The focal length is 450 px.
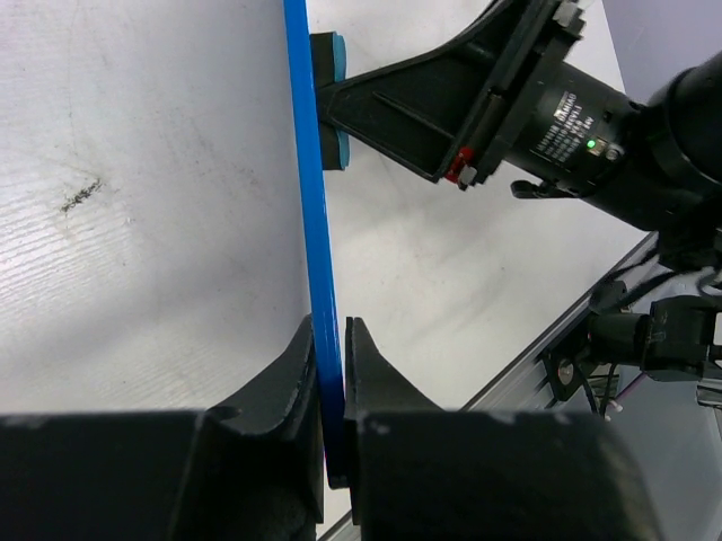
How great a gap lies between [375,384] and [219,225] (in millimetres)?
239

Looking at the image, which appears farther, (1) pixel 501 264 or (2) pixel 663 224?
(1) pixel 501 264

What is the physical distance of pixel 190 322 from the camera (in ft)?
0.94

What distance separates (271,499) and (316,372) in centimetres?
4.4

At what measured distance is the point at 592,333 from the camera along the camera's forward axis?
1.720 ft

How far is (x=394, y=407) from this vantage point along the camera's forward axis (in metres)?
0.08

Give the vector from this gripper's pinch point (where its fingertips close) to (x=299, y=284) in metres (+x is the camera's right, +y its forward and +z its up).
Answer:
(-0.039, 0.182, 0.010)

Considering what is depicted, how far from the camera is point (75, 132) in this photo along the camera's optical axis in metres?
0.26

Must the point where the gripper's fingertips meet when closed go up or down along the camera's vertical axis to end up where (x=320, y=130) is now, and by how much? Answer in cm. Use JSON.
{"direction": "up", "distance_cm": 9.5}

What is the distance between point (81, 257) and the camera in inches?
9.99

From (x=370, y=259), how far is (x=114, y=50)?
0.741 feet

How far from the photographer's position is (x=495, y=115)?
214 millimetres

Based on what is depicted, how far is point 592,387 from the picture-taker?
1.786ft

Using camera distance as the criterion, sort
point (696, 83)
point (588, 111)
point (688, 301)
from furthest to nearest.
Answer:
point (688, 301), point (588, 111), point (696, 83)

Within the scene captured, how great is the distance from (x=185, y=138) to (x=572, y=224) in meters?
0.45

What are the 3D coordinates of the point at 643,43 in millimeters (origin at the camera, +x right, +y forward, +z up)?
(414, 636, 337)

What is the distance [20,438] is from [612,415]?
670mm

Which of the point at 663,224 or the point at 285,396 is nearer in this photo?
the point at 285,396

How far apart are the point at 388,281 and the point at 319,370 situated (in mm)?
279

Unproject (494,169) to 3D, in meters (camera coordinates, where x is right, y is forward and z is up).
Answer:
(0.067, 0.220, 0.053)

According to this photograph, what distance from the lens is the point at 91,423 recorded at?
0.114ft

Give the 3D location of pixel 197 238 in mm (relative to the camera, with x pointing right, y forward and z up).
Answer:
(-106, 291, 24)

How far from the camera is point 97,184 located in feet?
0.85

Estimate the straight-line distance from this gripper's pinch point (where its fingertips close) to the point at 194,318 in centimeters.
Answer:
17.2

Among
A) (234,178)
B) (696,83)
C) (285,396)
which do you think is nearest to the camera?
(285,396)

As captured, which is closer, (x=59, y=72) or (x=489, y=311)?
(x=59, y=72)

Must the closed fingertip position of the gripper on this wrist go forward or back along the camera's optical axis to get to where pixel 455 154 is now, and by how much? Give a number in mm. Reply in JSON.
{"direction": "forward", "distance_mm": 70}
